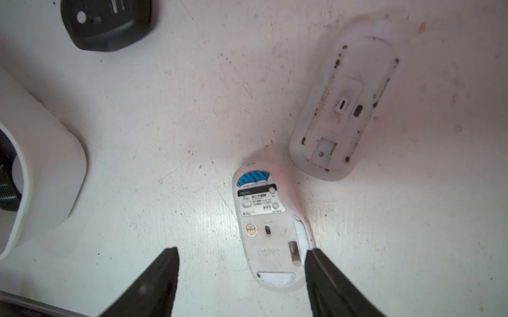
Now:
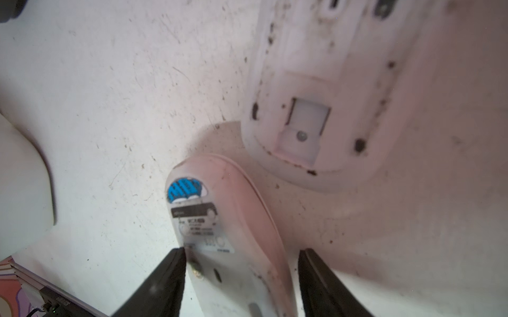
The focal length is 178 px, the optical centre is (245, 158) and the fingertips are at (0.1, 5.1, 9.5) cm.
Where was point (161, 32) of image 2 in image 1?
[240, 90]
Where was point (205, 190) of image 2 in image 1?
[271, 177]
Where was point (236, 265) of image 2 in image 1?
[284, 218]
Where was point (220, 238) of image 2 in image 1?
[276, 204]
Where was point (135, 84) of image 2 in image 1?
[212, 113]
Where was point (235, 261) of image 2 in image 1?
[284, 216]
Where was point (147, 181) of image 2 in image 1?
[201, 177]
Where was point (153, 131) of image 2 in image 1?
[217, 144]
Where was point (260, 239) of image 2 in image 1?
[299, 204]
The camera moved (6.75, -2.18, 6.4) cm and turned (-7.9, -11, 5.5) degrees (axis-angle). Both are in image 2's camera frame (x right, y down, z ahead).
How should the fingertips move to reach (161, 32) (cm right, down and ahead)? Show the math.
Same point in image 1: (240, 90)
Lens distortion: small
Corrected for the turn = (240, 90) rotated by (7.9, 11, -5.5) degrees = (267, 58)
Disparity in x = 267 - 161 = 106 px
Pixels from centre = 267 - 245 = 22 px
Depth = (focal length * move right - pixels from centre * move ahead) / disparity = (178 * 6.75 - 22 * 6.4) / 106 = (1201.5 - 140.8) / 106 = 1060.7 / 106 = 10.0 cm
Right of the camera: about -4.7 cm
Down from the camera: about -6.6 cm
Offset = (right, down, depth) - fingertips = (-4.7, -6.6, 10.0) - (0.1, 5.1, 9.5) = (-4.8, -11.7, 0.5) cm
Is that point where the fingertips would close? no
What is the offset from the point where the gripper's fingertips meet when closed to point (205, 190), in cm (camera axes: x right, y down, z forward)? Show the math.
Same point in image 1: (271, 177)
Lens distortion: small
Corrected for the turn = (271, 177) rotated by (7.9, 11, -5.5) degrees = (308, 148)
Disparity in x = 308 - 205 = 103 px
Pixels from centre = 308 - 245 = 63 px
Depth = (focal length * move right - pixels from centre * move ahead) / disparity = (178 * 6.75 - 63 * 6.4) / 103 = (1201.5 - 403.2) / 103 = 798.3 / 103 = 7.8 cm
Right of the camera = (x - centre x) * depth / focal length = (205 - 245) * 7.8 / 178 = -1.8 cm
Down from the camera = (y - centre y) * depth / focal length = (190 - 158) * 7.8 / 178 = 1.4 cm
Offset = (right, down, depth) - fingertips = (-1.8, 1.4, 7.8) - (0.1, 5.1, 9.5) = (-1.9, -3.7, -1.7) cm
Is that point where the fingertips would close? no
